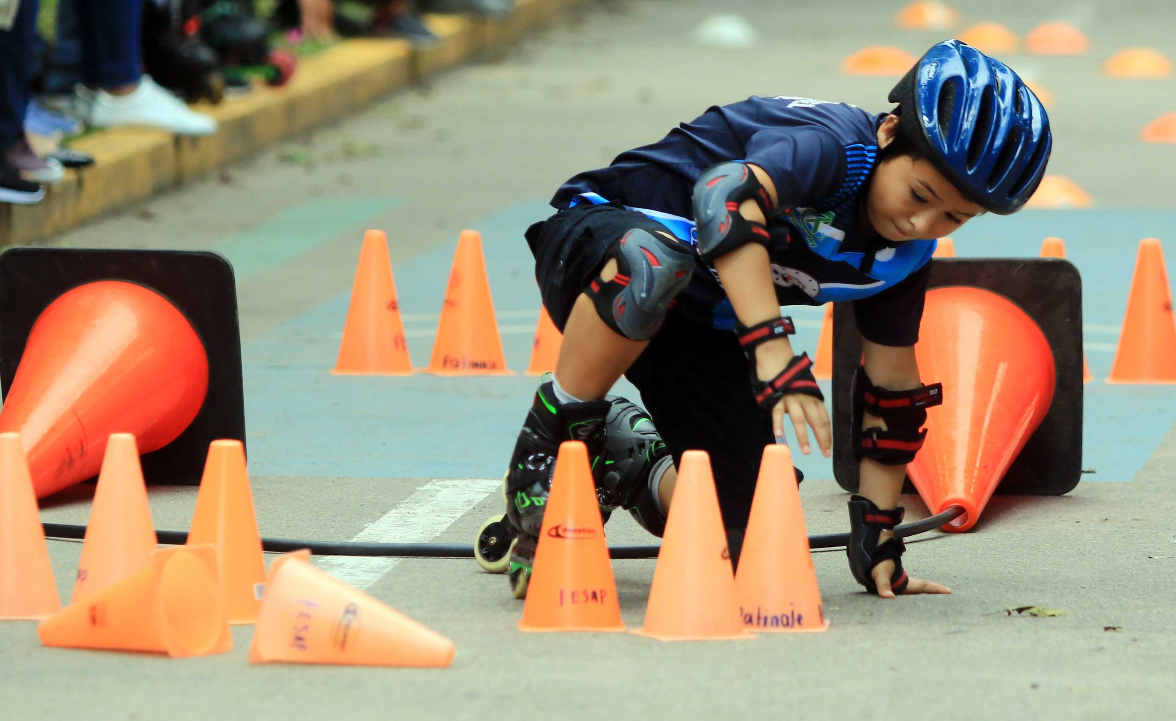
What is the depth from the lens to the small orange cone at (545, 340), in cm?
1459.4
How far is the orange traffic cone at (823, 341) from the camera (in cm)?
1441.4
